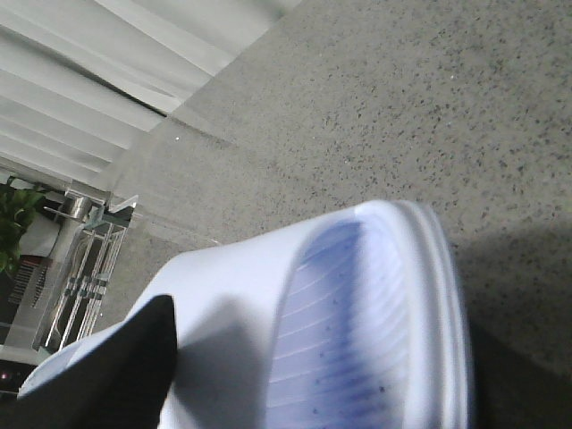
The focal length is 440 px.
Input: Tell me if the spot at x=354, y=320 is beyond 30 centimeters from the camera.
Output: nope
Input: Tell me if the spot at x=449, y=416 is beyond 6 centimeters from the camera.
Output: yep
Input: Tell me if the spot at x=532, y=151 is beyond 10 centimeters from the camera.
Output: yep
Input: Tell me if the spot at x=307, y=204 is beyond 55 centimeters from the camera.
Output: nope
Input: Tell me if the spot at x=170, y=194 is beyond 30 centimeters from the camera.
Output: yep
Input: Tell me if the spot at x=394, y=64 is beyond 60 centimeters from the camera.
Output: nope
